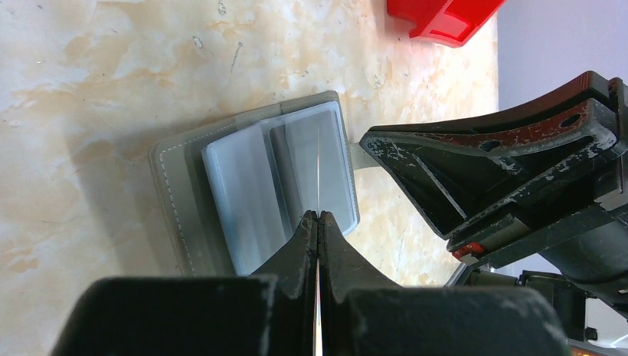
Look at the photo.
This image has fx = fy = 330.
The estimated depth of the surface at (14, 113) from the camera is eleven centimetres.
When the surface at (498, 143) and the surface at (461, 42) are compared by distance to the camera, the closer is the surface at (498, 143).
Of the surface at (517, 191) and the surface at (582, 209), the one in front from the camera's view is the surface at (582, 209).
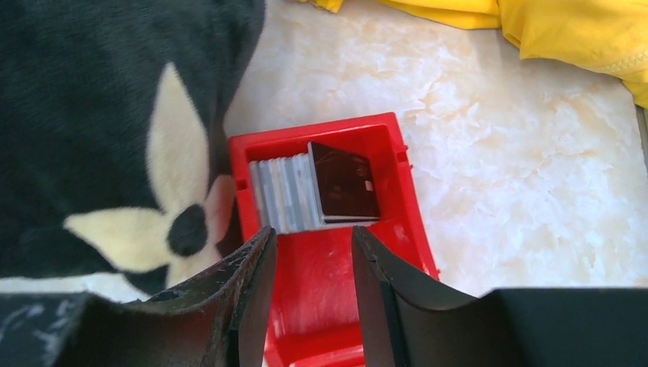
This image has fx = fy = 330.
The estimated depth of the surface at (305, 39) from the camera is thirty-three centimetres.
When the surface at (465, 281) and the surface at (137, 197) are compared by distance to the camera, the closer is the surface at (137, 197).
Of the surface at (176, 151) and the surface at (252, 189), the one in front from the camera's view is the surface at (176, 151).
